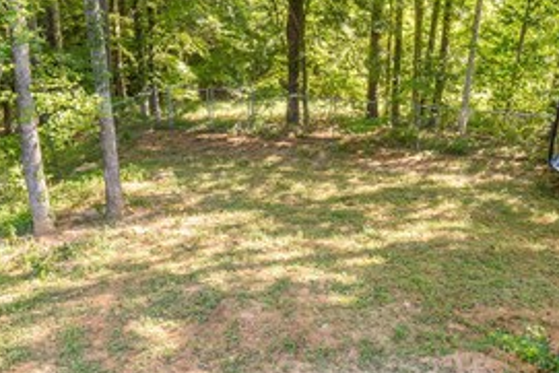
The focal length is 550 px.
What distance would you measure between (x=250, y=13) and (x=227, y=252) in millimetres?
10069

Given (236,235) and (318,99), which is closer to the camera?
(236,235)

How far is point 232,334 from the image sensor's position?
604 cm

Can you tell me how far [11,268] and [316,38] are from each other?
1060cm

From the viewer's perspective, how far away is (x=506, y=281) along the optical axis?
709 centimetres

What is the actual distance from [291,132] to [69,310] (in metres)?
9.72

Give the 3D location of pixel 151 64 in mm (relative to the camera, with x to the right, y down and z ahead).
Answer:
(-3574, -3386, 15870)

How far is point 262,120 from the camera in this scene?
669 inches

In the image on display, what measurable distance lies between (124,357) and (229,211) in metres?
4.49

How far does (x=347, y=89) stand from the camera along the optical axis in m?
17.3

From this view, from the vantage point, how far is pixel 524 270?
7.40 metres

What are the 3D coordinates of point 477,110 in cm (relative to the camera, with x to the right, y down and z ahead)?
(490, -185, 1352)

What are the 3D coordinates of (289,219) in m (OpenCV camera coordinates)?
(0.19, 0.59, 9.46)

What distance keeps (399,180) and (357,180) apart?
86 cm

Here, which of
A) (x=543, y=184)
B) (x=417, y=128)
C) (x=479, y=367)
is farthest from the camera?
(x=417, y=128)

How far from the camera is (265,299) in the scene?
673 centimetres

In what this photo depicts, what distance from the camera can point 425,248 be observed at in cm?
820

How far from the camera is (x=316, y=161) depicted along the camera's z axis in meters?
13.1

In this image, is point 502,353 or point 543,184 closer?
point 502,353

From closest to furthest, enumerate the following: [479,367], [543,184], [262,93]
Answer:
[479,367] < [543,184] < [262,93]

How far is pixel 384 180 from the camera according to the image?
37.8ft

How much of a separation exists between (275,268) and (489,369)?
126 inches
